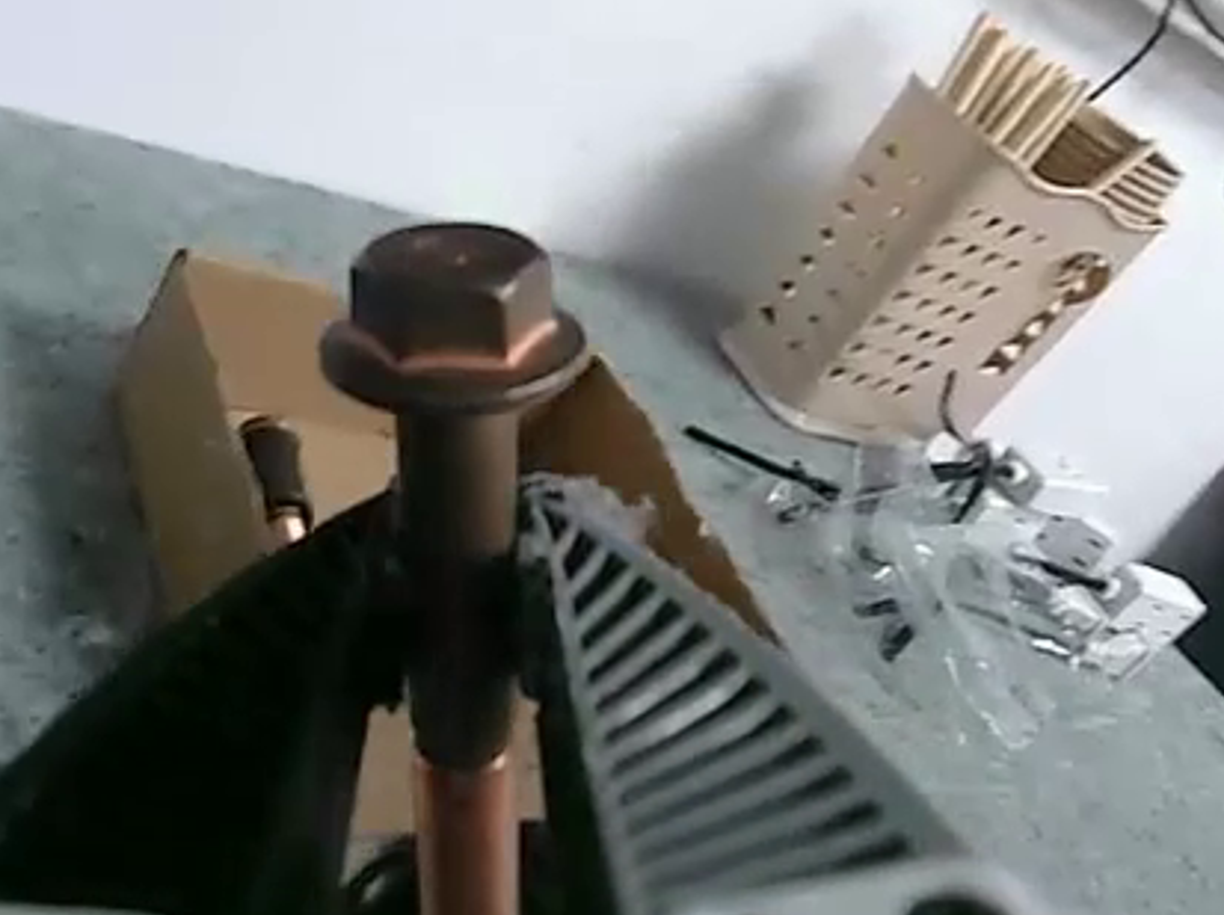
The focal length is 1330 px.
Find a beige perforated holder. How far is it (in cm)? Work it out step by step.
Pixel: (943, 267)
Endpoints: (787, 419), (1087, 104)
Apparent size = √((1087 - 787)² + (419 - 104)²) = 435 px
Real size ≈ 19.3 cm
Depth = focal length · real size / apparent size = 1330 · 19.3 / 435 = 59.0 cm
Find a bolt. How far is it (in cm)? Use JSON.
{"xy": [454, 587], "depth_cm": 11.3}
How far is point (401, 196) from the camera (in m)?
0.553
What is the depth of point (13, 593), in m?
0.285
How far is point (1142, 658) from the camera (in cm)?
55.3
